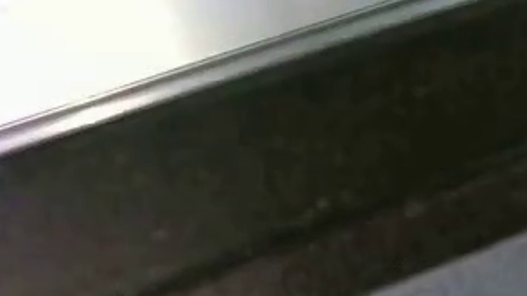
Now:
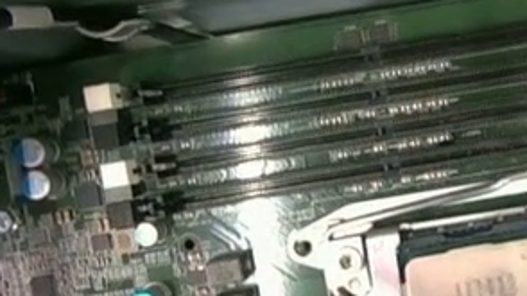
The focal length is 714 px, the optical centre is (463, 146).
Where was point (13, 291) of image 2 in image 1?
out of view
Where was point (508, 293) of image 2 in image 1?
out of view
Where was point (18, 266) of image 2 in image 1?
out of view
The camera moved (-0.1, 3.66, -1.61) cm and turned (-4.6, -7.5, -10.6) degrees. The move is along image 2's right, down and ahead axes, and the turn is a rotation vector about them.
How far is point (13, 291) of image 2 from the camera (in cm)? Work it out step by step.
In image 1: out of view, so can't triangulate
Estimated depth ≈ 20.0 cm
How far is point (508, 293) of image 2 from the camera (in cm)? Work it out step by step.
In image 1: out of view, so can't triangulate
Estimated depth ≈ 19.7 cm
